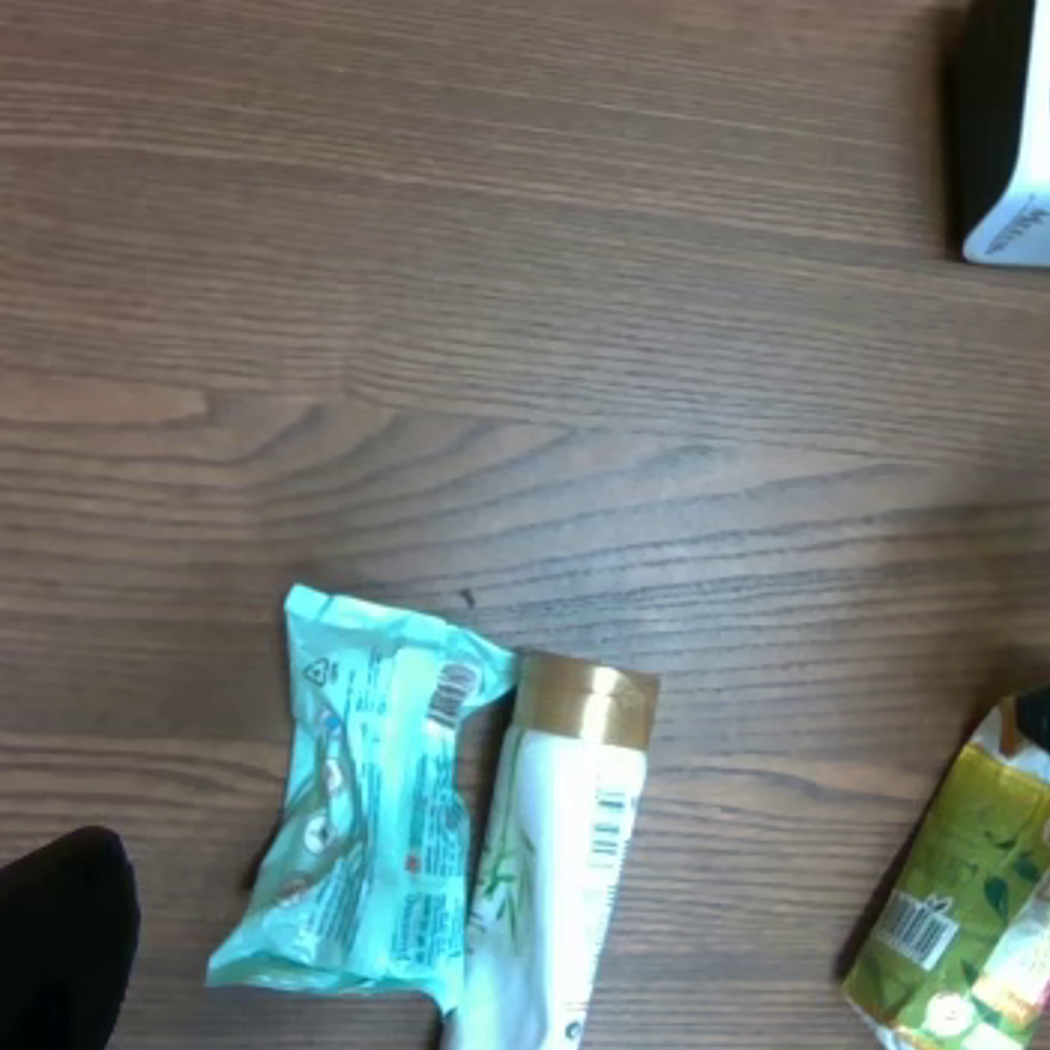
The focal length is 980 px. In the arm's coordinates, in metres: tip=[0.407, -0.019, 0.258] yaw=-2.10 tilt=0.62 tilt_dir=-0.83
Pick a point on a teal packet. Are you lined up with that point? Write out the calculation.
Teal packet: pixel (348, 928)
Spot straight below the gripper: (475, 732)
Error right in the image: about -0.039 m
Error up in the image: about -0.060 m
Image right, in the arm's axes = (cos(yaw), sin(yaw)) = (cos(-2.10), sin(-2.10)) = (-0.505, -0.863)
Image up, in the arm's axes = (-sin(yaw), cos(yaw)) = (0.863, -0.505)
Move = error right * image right + error up * image up = -0.039 * (-0.505, -0.863) + (-0.060) * (0.863, -0.505) = (-0.032, 0.064) m
Goal = tip + move = (0.407, -0.019) + (-0.032, 0.064) = (0.375, 0.045) m
Distance to move = sqrt((-0.032)^2 + 0.064^2) = 0.072 m
Lined up (within 0.02 m)? 0.072 >= 0.02, so no
